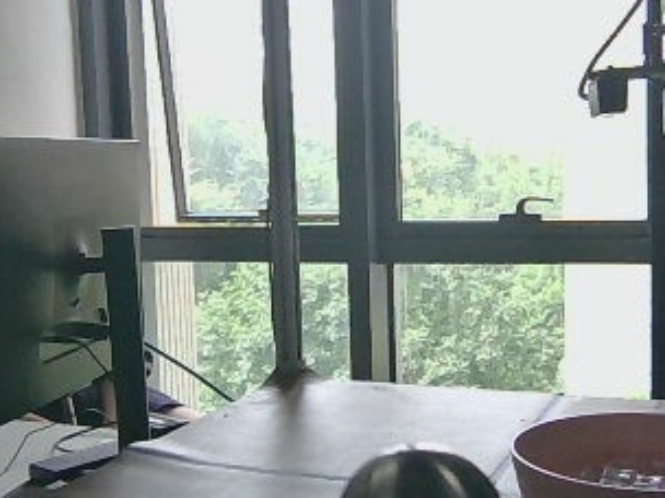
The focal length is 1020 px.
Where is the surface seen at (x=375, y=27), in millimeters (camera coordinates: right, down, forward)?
(121, -630, 2882)

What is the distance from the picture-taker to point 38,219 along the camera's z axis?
4.041ft

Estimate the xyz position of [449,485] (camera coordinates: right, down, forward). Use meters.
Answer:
(0.015, 0.031, 0.133)

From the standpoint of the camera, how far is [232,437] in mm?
1184

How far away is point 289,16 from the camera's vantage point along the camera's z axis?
1477 mm

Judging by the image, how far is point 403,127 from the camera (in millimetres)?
2916

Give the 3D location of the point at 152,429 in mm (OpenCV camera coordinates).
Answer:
(-235, 235, 1333)

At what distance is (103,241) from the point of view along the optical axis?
51.56 inches

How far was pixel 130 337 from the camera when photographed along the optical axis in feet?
4.299

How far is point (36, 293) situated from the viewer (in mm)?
1227

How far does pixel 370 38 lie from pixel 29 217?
1822mm

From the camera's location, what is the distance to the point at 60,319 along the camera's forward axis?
1286 millimetres

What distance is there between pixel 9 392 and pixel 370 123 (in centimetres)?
186.7

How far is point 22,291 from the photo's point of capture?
47.26 inches
